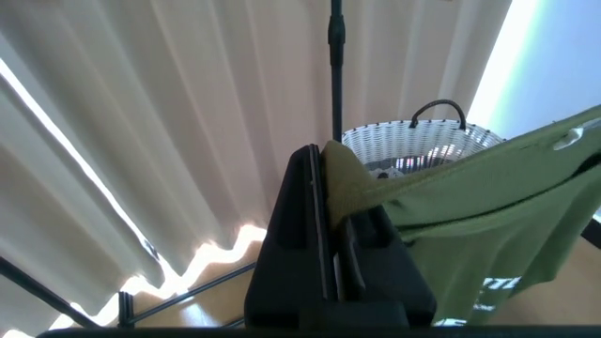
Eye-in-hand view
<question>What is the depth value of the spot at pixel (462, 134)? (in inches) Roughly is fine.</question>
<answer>35 inches.</answer>
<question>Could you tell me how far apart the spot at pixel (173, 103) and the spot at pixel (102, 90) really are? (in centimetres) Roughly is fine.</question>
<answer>I get 14 centimetres.</answer>
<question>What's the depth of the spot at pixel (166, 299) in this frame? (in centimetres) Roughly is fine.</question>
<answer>Estimated at 105 centimetres.</answer>
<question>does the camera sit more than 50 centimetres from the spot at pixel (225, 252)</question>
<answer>Yes</answer>
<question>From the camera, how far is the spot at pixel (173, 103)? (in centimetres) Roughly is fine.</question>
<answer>Around 73 centimetres.</answer>
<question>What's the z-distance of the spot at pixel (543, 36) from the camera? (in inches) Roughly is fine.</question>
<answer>Its depth is about 41 inches.</answer>
